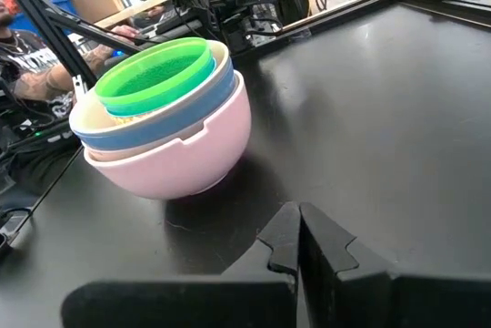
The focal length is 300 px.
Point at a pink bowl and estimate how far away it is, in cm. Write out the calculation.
Location: (182, 168)
Edges: (116, 184), (250, 115)
Span in pixels = sqrt((250 - 116)^2 + (184 - 115)^2) = 151 px
True span ≈ 15.2 cm
Depth = focal length * true span / span in pixels = 300 * 15.2 / 151 = 30.2 cm
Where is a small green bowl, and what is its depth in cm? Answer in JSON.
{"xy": [164, 72], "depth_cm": 35.7}
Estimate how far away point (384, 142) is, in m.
0.326
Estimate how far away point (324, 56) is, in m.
0.601
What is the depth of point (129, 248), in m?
0.330
